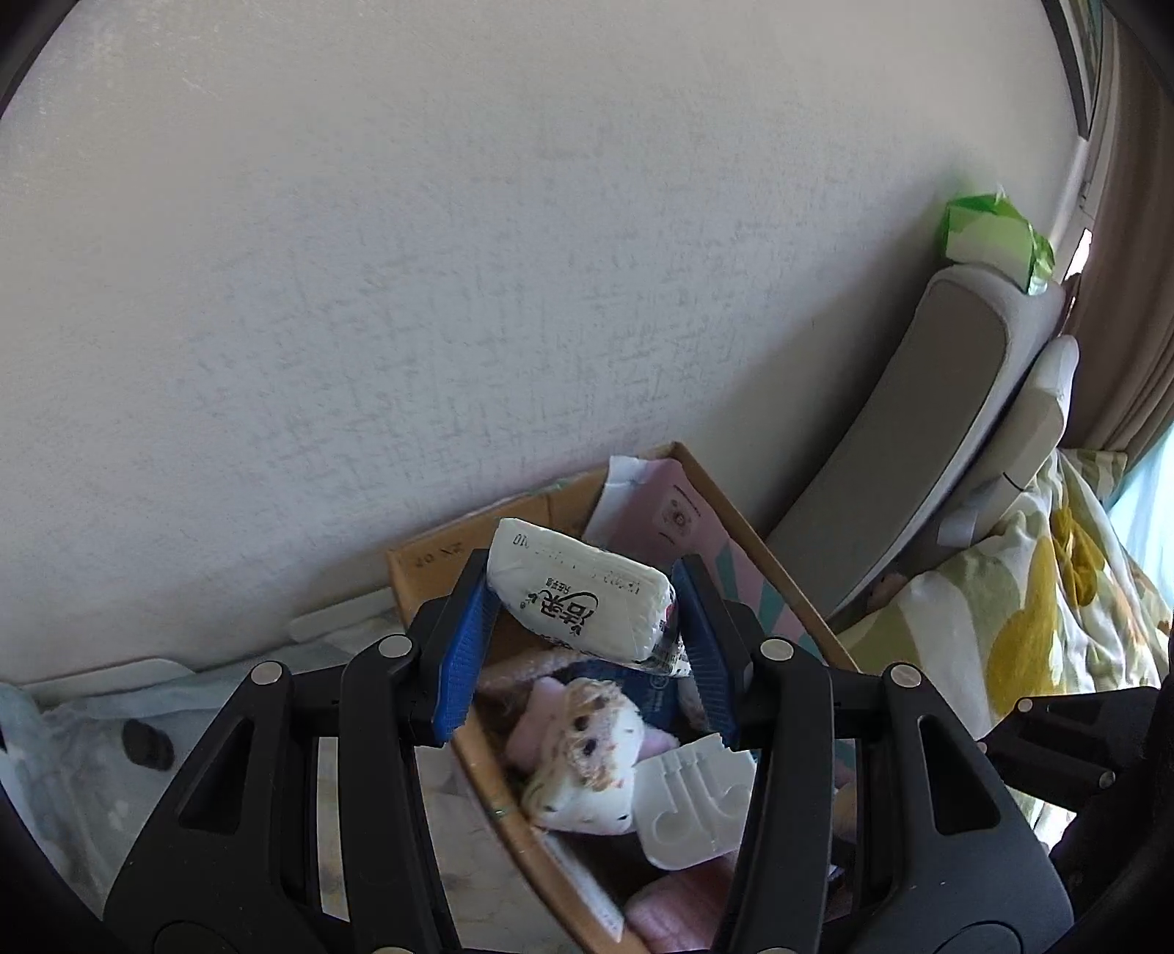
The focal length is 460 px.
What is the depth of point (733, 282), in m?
0.24
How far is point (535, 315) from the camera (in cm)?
19.4
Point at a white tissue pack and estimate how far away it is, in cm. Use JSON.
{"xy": [593, 601], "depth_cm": 10.0}
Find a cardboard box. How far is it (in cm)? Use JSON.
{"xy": [425, 568], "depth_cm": 23.4}
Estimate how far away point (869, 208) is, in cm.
25.9
